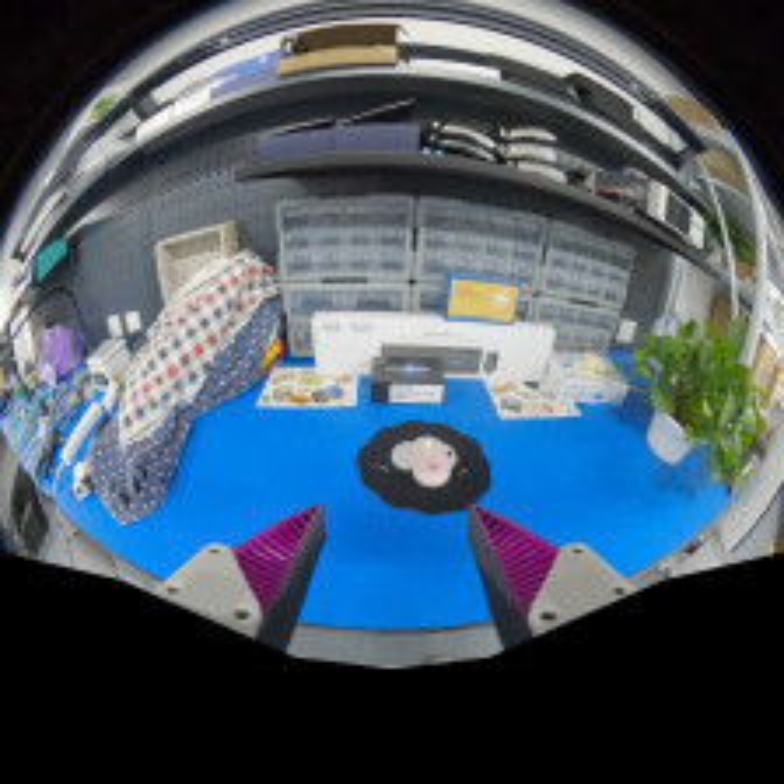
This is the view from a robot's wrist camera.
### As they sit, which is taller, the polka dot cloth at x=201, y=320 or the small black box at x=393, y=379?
The polka dot cloth is taller.

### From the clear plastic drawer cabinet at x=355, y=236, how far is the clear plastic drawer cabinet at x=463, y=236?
Just about 0.225 meters.

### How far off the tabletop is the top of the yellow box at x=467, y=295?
Its top is 0.230 meters up.

